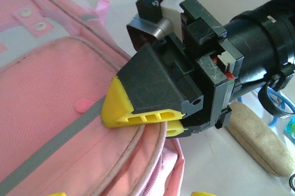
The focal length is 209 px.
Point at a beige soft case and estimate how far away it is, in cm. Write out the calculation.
Pixel: (260, 137)
Edge pixels: (247, 152), (271, 129)
Apparent span = √((271 - 247)² + (152 - 129)²) = 33 px
Actual span ≈ 6.2 cm
Distance from the camera = focal length · actual span / apparent span = 209 · 6.2 / 33 = 39.3 cm
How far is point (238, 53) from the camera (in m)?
0.120
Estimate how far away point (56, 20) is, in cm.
24.6
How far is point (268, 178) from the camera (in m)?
0.379
